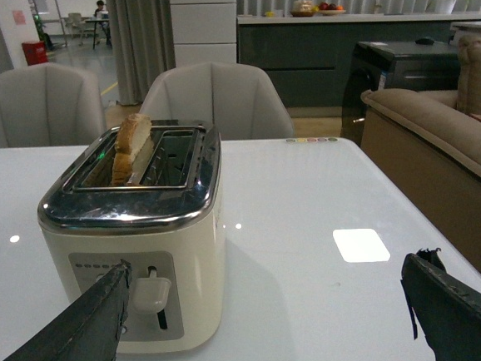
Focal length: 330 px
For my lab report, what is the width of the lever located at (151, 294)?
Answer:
around 2.6 cm
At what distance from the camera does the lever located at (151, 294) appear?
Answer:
around 25.0 cm
